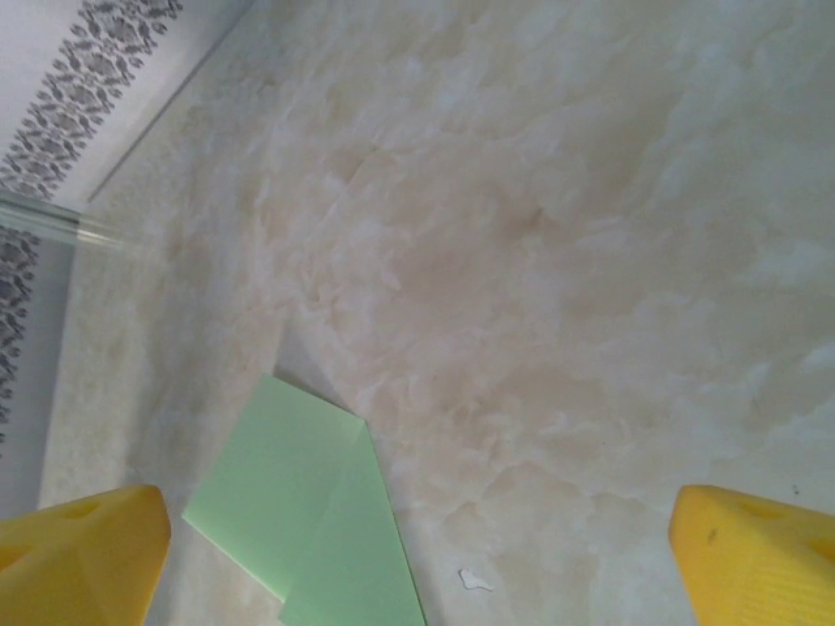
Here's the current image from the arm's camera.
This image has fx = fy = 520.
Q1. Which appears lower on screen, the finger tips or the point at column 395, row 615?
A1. The point at column 395, row 615.

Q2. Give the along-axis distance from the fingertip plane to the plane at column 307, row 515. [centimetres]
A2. Approx. 13.0 centimetres.

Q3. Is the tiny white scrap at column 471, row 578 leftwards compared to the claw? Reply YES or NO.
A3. NO.

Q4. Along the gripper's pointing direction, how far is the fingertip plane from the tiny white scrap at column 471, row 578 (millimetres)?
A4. Approx. 74 millimetres.

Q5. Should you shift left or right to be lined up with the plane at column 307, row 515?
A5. Left.

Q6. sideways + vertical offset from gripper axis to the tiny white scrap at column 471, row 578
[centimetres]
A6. Right by 2.2 centimetres; down by 11.5 centimetres.

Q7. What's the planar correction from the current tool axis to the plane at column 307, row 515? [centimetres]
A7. Left by 5.9 centimetres; down by 13.9 centimetres.

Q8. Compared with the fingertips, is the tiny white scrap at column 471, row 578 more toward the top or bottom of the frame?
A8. Bottom.

